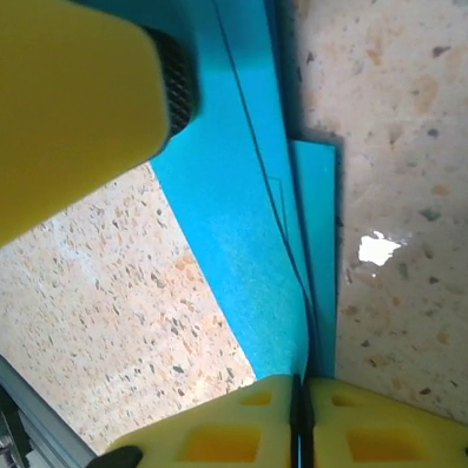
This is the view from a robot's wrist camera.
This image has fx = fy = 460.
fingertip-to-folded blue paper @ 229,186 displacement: Left: 1cm; up: 4cm; forward: 1cm.
